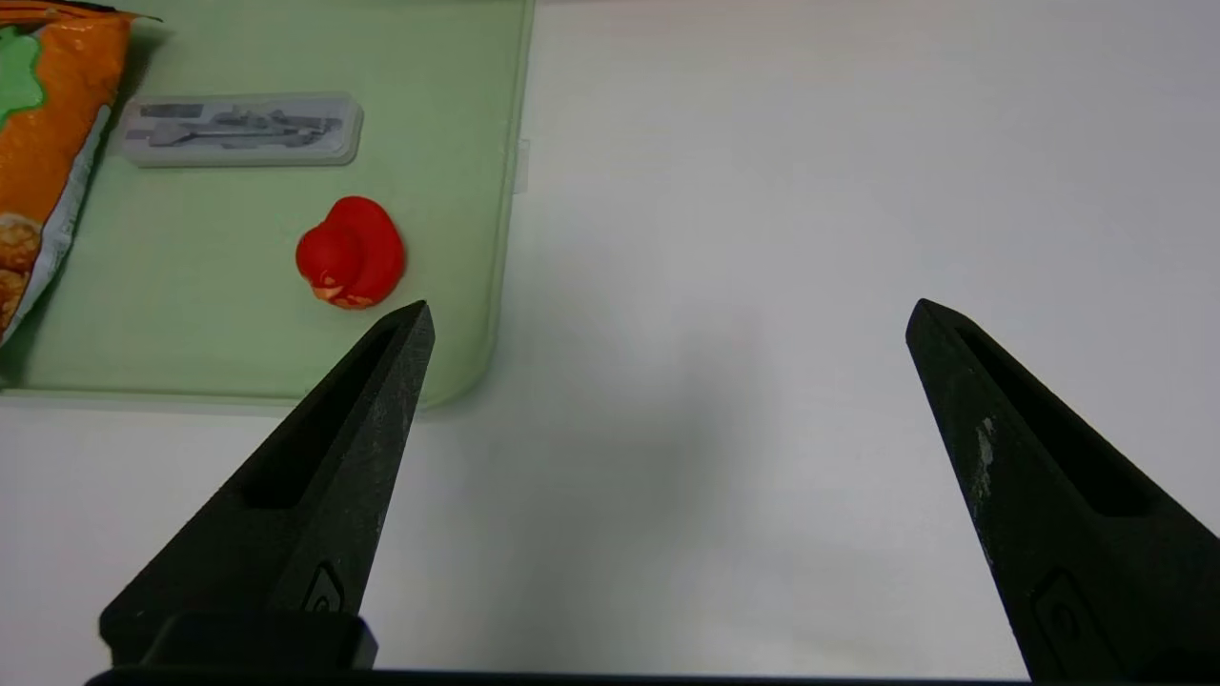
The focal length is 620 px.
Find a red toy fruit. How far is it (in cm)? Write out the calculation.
Location: (349, 251)
Edges: (315, 295), (391, 220)
Size in the image = √((391 − 315)² + (295 − 220)²) = 107 px
Physical size ≈ 4.7 cm
Distance = focal length × physical size ÷ size in the image = 620 × 4.7 ÷ 107 = 27.2 cm
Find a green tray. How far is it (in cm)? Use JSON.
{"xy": [179, 315], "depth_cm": 29.8}
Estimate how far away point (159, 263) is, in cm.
30.7
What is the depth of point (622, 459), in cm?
25.5
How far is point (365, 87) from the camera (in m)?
0.322
